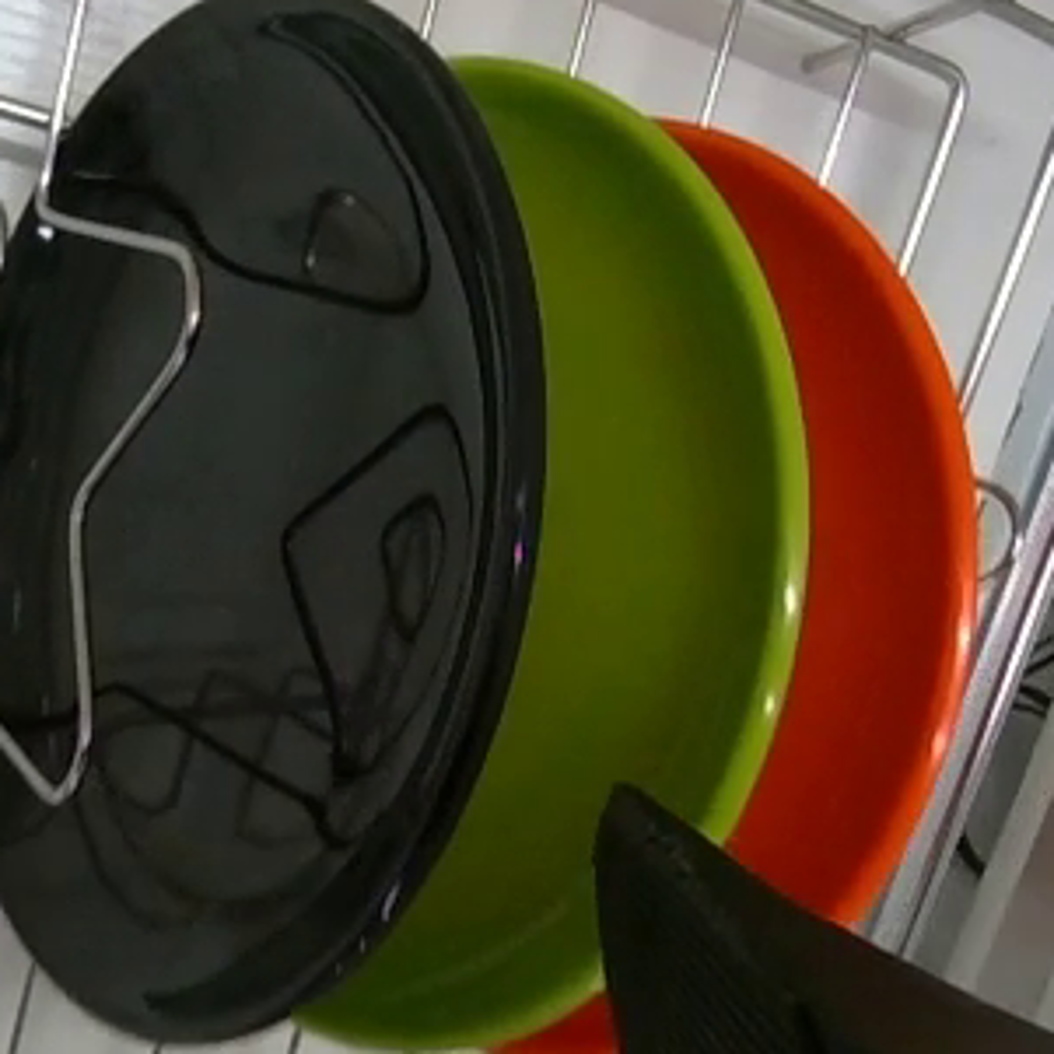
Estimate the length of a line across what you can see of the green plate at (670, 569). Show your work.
Physical size ≈ 12.0 cm
Edges: (513, 1037), (662, 136)
Size in the image = √((662 − 513)² + (1037 − 136)²) = 913 px
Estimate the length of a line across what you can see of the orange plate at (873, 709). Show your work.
Physical size ≈ 9.6 cm
Edges: (806, 177), (873, 899)
Size in the image = √((873 − 806)² + (899 − 177)²) = 725 px
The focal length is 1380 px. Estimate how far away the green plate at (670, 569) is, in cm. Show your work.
Distance from the camera = focal length × physical size / size in the image = 1380 × 12.0 / 913 = 18.1 cm
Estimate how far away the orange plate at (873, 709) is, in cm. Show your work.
Distance from the camera = focal length × physical size / size in the image = 1380 × 9.6 / 725 = 18.3 cm
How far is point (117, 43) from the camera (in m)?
0.25
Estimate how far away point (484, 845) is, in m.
0.19
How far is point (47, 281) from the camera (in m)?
0.23
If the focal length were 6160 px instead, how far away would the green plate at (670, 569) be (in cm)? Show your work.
Distance from the camera = focal length × physical size / size in the image = 6160 × 12.0 / 913 = 81.0 cm
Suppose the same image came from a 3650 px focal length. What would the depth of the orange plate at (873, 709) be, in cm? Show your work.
Distance from the camera = focal length × physical size / size in the image = 3650 × 9.6 / 725 = 48.3 cm
